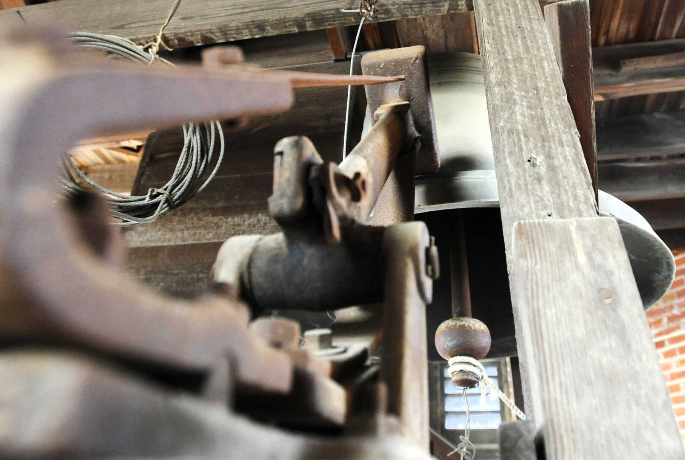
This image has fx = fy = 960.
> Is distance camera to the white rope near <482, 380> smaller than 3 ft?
nope
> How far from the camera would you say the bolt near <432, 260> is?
Roughly 4.9 ft.
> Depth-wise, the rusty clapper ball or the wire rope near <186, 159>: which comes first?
The rusty clapper ball, by the look of it.
